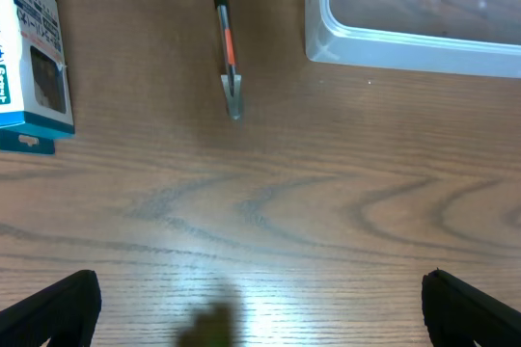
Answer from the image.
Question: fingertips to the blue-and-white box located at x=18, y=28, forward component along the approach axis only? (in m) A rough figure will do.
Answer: About 0.17 meters.

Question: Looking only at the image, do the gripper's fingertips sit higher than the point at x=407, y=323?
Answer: Yes.

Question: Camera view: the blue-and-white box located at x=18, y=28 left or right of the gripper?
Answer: For the blue-and-white box located at x=18, y=28, it's left.

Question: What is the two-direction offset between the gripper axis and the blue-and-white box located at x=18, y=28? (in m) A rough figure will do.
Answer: Move the gripper 0.18 meters to the left and 0.07 meters up.

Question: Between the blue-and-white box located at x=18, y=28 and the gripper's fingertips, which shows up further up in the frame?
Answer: In the frame, the blue-and-white box located at x=18, y=28 appears further up.

